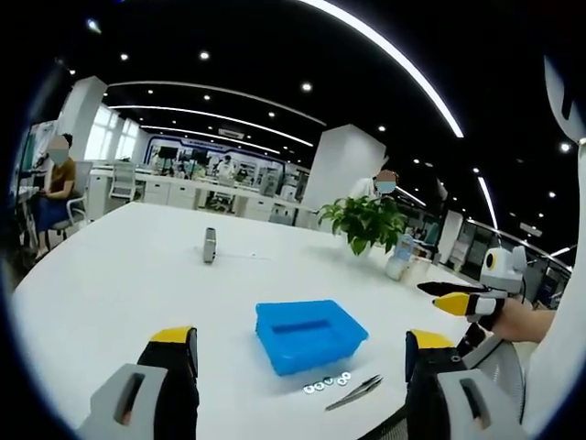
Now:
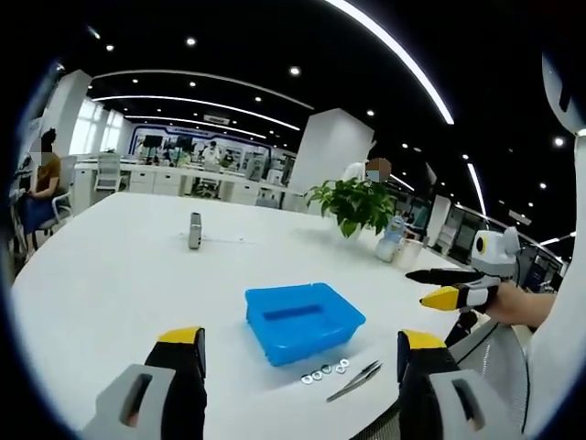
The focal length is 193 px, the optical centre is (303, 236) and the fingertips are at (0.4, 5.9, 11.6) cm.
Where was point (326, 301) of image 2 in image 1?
[332, 317]
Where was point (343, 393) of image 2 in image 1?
[342, 404]
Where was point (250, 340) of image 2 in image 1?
[258, 350]
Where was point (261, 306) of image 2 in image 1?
[270, 320]
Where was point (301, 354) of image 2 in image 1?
[305, 365]
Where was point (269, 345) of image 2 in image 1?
[276, 355]
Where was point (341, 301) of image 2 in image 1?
[346, 317]
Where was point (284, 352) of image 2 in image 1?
[289, 363]
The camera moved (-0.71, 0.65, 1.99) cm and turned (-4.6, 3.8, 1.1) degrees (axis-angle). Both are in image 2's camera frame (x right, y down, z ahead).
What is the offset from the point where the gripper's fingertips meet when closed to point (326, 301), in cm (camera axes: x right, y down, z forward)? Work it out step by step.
In image 1: (332, 317)
Lens distortion: small
Corrected for the turn = (332, 317) rotated by (4.6, -3.8, -1.1) degrees = (320, 298)
Parallax in x = 320 - 326 = -6 px, too small to triangulate
Depth by eye: about 35.7 cm
Right of the camera: about 4.4 cm
Down from the camera: about 12.5 cm
Offset = (right, down, depth) - fingertips = (4.4, 12.5, 35.7) - (0.4, 5.9, 11.6) = (4.0, 6.6, 24.1) cm
Between the fingers? no
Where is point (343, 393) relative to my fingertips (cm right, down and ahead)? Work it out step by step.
In image 1: (342, 404)
Lens distortion: too large to triangulate
Depth by eye: about 18.8 cm
Right of the camera: about 5.2 cm
Down from the camera: about 20.7 cm
Offset = (right, down, depth) - fingertips = (5.2, 20.7, 18.8) - (0.4, 5.9, 11.6) = (4.8, 14.8, 7.2) cm
Between the fingers? no
